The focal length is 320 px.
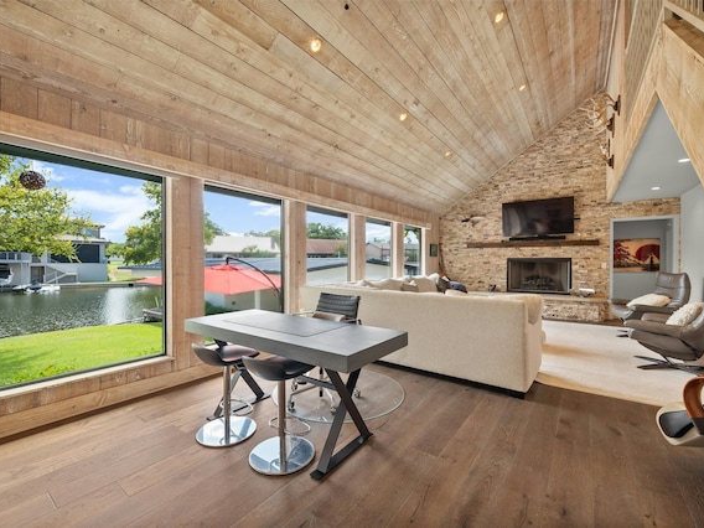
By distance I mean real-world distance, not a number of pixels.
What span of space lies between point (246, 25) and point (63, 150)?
1751mm

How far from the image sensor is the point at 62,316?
2811 mm

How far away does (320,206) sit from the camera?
17.1 ft

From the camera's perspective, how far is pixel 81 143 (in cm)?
252

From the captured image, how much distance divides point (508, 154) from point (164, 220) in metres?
7.36

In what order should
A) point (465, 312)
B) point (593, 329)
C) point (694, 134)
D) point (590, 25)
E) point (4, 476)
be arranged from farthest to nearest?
point (593, 329), point (590, 25), point (465, 312), point (4, 476), point (694, 134)

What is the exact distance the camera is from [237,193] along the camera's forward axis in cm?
406

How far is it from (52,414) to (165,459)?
1.22m

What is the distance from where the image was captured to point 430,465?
201cm

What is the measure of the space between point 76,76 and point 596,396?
5074mm

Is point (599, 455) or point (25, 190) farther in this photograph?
point (25, 190)

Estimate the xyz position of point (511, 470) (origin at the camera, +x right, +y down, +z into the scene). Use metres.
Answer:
(0.97, 1.26, 1.96)

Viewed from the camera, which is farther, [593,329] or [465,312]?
[593,329]

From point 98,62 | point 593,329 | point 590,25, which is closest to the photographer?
point 98,62

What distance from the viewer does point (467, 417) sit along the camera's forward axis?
2.63m

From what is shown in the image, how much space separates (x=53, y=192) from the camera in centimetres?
270

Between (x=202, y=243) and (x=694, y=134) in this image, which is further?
(x=202, y=243)

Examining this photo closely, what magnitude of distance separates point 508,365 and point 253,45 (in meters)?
3.55

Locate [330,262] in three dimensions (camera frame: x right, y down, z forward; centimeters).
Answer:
(-39, -3, 567)

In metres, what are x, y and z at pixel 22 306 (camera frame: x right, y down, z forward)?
(-2.70, 0.35, 2.59)

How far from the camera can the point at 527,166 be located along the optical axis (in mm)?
7840

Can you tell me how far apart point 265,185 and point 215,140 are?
0.79 metres

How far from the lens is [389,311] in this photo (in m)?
3.76
